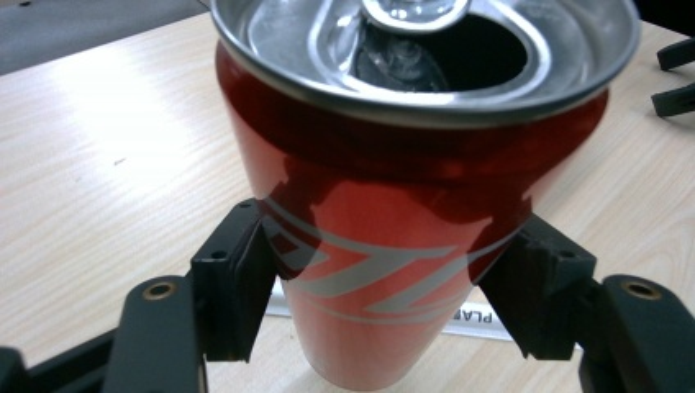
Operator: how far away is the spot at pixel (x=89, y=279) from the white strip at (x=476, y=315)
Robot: 24.5 cm
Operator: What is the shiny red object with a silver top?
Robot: It is an opened drink can.
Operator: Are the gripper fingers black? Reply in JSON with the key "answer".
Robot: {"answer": "yes"}
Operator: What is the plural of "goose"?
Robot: Geese
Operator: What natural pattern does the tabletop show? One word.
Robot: Woodgrain
